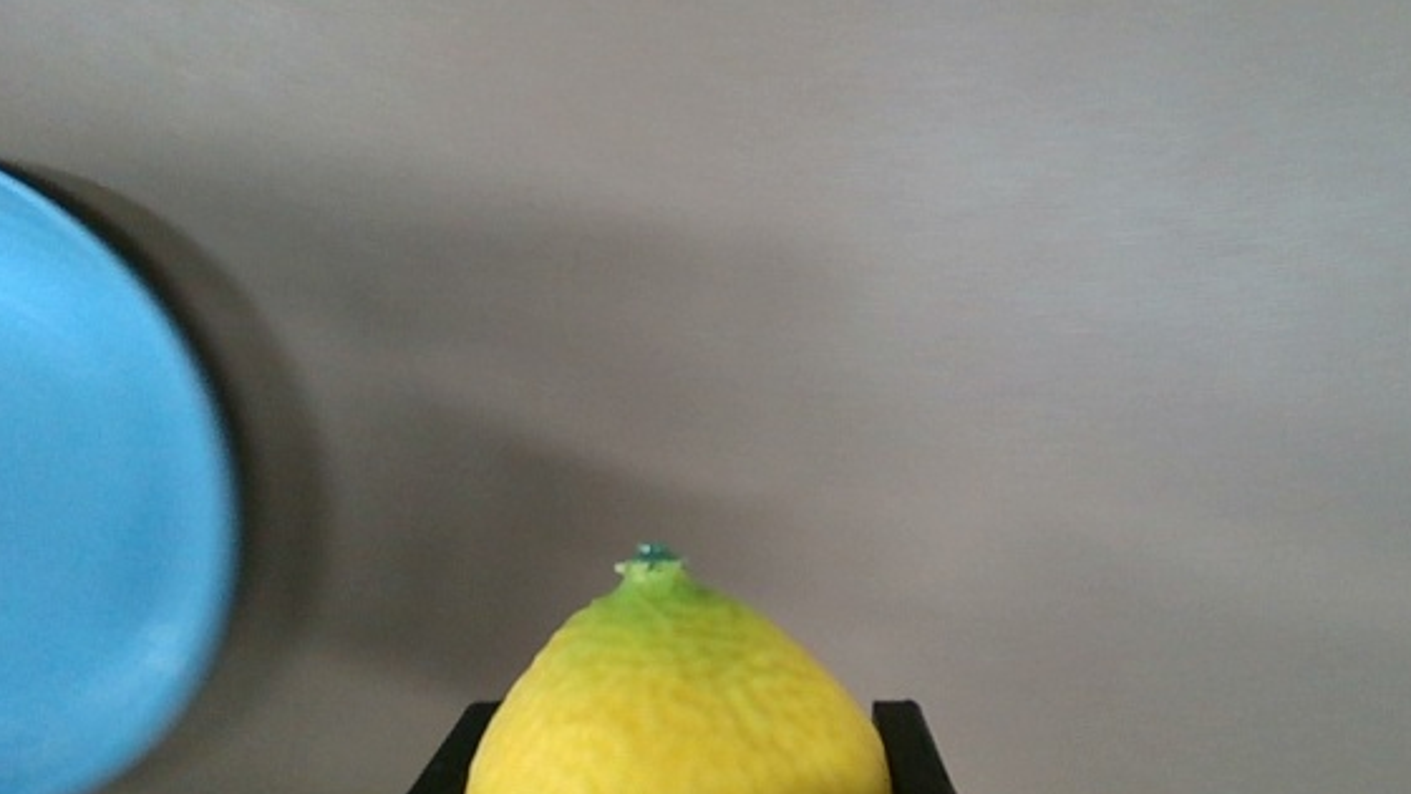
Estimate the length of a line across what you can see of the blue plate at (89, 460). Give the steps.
Real size ≈ 16.0 cm
Edge pixels: (93, 235), (93, 790)
Size in the image = 790 - 235 = 555 px
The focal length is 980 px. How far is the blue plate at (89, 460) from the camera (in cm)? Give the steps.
Depth = focal length × real size / size in the image = 980 × 16.0 / 555 = 28.3 cm
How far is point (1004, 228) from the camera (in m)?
0.27
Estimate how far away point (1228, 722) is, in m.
0.29
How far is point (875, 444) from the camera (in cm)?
28.3
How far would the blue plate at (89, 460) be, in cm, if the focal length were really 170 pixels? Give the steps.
Depth = focal length × real size / size in the image = 170 × 16.0 / 555 = 4.9 cm
